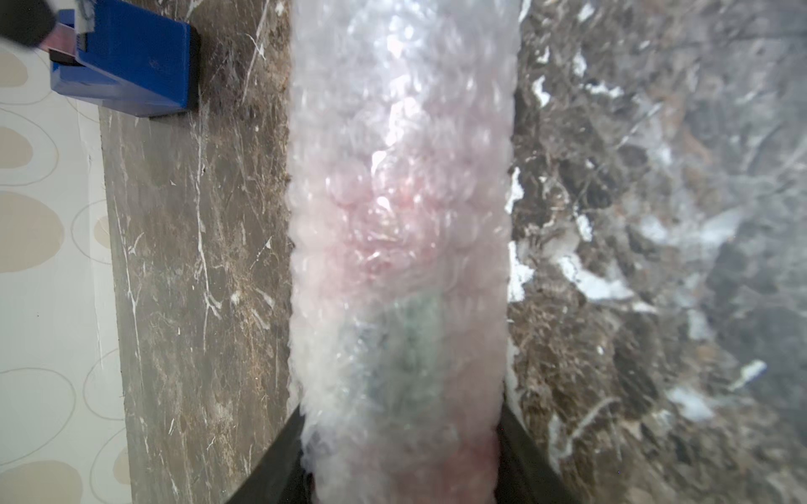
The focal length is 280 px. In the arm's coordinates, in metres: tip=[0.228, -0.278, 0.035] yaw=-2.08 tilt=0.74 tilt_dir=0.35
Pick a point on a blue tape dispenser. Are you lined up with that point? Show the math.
Blue tape dispenser: pixel (126, 57)
Where the gripper would land if it went straight down: (400, 411)
Error right in the picture ≈ -0.224 m
Error up in the picture ≈ 0.182 m
Picture right, in the arm's axes = (cos(yaw), sin(yaw)) = (cos(-2.08), sin(-2.08)) = (-0.487, -0.873)
Picture up, in the arm's axes = (-sin(yaw), cos(yaw)) = (0.873, -0.487)
Move = error right · picture right + error up · picture up = -0.224 · (-0.487, -0.873) + 0.182 · (0.873, -0.487) = (0.268, 0.107) m
New position = tip + move = (0.228, -0.278) + (0.268, 0.107) = (0.496, -0.171) m
Distance to move = √(0.268² + 0.107²) = 0.289 m
Lined up (within 0.02 m)? 0.289 ≥ 0.02, so no
